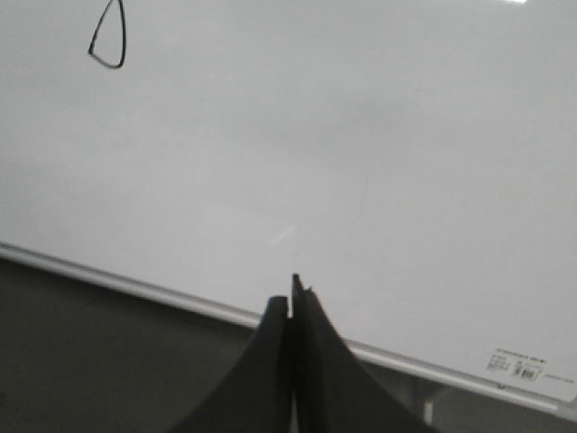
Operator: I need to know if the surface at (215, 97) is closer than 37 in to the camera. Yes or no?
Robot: yes
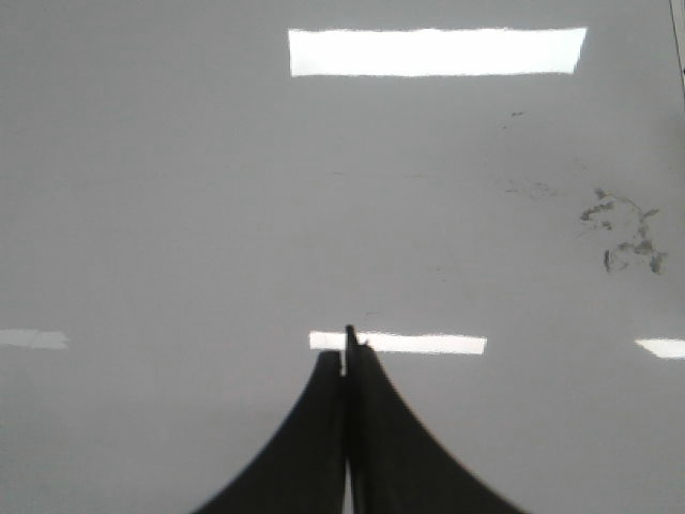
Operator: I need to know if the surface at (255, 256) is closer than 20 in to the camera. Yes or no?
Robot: yes
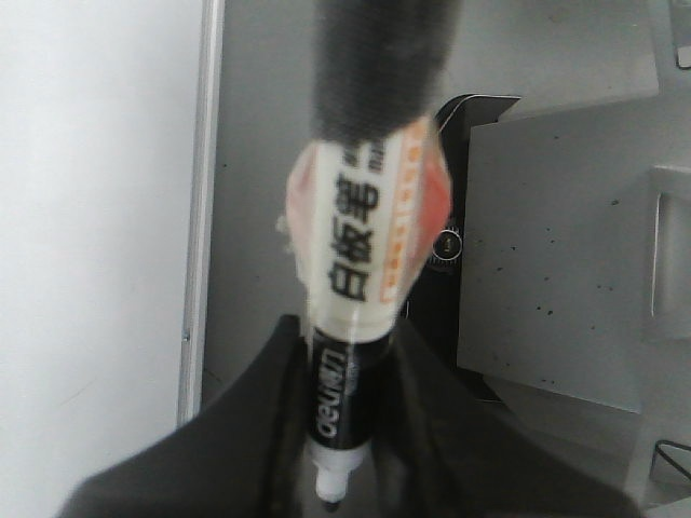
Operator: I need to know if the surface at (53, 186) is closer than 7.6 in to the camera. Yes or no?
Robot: no
